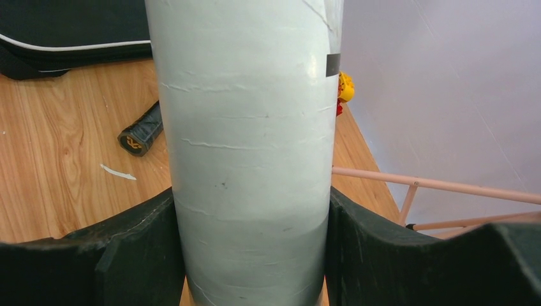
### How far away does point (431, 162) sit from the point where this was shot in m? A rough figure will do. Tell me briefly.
The image puts point (431, 162) at a depth of 0.63 meters.

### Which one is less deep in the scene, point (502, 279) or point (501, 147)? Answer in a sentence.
In this photo, of point (502, 279) and point (501, 147), the one closer to the camera is point (502, 279).

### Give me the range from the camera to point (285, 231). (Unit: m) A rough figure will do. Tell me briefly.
The distance between the lens and point (285, 231) is 0.08 meters.

